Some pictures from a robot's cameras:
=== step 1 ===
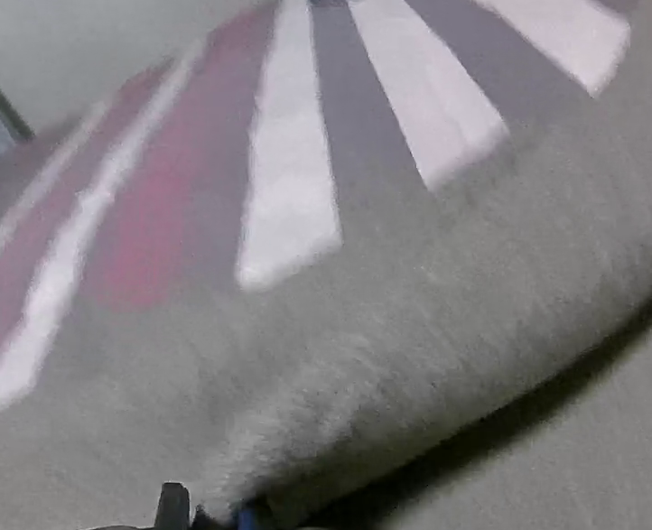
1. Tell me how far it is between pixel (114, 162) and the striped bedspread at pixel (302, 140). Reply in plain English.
Roughly 32.2 centimeters.
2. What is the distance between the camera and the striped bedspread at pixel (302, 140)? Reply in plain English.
44.9 centimeters, roughly.
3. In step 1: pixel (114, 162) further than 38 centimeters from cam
Yes
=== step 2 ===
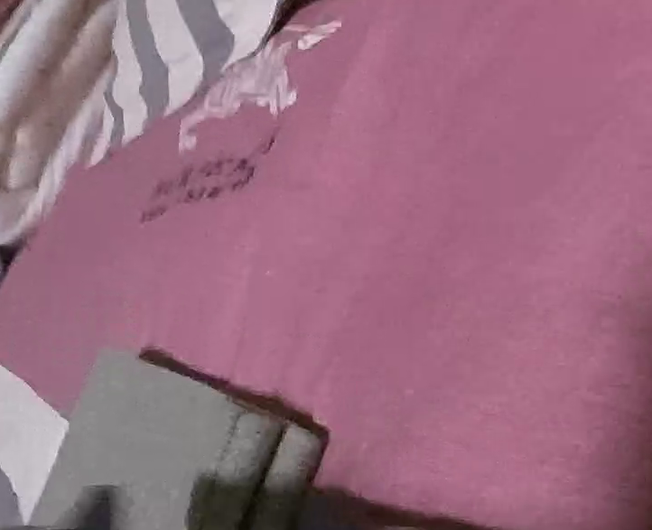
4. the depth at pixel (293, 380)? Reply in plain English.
Maybe 19.6 centimeters.
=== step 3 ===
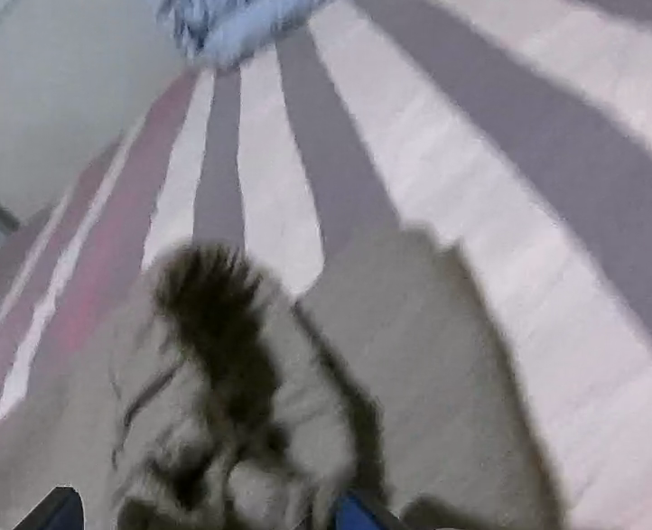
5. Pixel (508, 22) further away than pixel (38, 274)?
No
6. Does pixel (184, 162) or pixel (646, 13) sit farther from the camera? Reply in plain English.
Pixel (184, 162) is deeper.
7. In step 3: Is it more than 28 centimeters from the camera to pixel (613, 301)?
No
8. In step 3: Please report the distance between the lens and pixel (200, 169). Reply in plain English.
It's about 61.2 centimeters away.
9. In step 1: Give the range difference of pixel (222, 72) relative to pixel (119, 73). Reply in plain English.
Just about -87.0 centimeters.
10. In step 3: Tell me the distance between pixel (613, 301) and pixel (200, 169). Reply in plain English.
roughly 47.4 centimeters
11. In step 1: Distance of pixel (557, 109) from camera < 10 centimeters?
No
